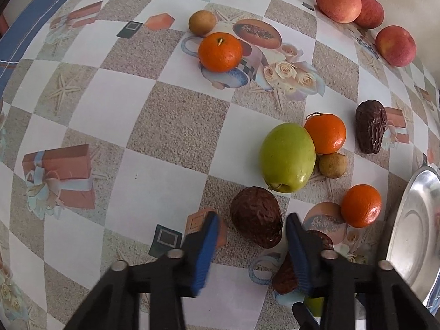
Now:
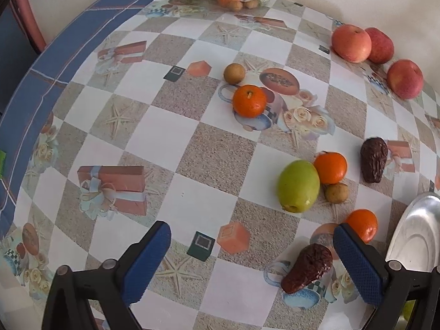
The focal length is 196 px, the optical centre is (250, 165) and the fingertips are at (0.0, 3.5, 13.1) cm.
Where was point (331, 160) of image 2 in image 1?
[327, 124]
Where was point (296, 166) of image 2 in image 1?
[284, 130]
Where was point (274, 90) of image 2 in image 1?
[251, 42]
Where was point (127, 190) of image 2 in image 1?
[72, 178]
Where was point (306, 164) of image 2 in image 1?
[297, 129]
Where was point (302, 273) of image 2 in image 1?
[297, 267]
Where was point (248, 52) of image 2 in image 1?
[220, 3]
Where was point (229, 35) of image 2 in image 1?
out of view
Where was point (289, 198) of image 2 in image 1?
[278, 175]
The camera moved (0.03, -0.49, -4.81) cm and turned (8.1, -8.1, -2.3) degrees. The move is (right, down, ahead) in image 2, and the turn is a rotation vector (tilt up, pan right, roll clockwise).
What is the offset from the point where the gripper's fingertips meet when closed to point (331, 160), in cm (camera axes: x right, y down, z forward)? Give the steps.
In image 1: (327, 124)
Lens distortion: small
With the camera's turn undone = (327, 124) rotated by (-8.1, 8.1, 2.3) degrees = (360, 154)
Disparity in x = 360 - 331 = 29 px
Pixels from centre = 360 - 250 = 110 px
Depth = (focal length * move right - pixels from centre * move ahead) / disparity = (196 * 0.03 - 110 * (-4.81)) / 29 = (5.88 - (-529.1)) / 29 = 534.98 / 29 = 18.4 cm
Right of the camera ~ 8.1 cm
Down from the camera ~ -0.4 cm
From the fingertips = (right, down, depth) - fingertips = (8.1, -0.4, 18.4) - (0.0, 3.5, 13.1) = (8.1, -3.9, 5.3) cm
If I closed now, would that point be between the fingertips? no
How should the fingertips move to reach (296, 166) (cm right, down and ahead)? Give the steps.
In image 1: (284, 130)
Lens distortion: small
With the camera's turn undone = (284, 130) rotated by (-8.1, 8.1, 2.3) degrees = (314, 159)
Disparity in x = 314 - 296 = 18 px
Pixels from centre = 314 - 250 = 64 px
Depth = (focal length * move right - pixels from centre * move ahead) / disparity = (196 * 0.03 - 64 * (-4.81)) / 18 = (5.88 - (-307.84)) / 18 = 313.72 / 18 = 17.4 cm
Right of the camera = (x - centre x) * depth / focal length = (296 - 250) * 17.4 / 196 = 4.1 cm
Down from the camera = (y - centre y) * depth / focal length = (166 - 165) * 17.4 / 196 = 0.1 cm
From the fingertips = (right, down, depth) - fingertips = (4.1, 0.1, 17.4) - (0.0, 3.5, 13.1) = (4.1, -3.4, 4.3) cm
If I closed now, would that point be between the fingertips? no
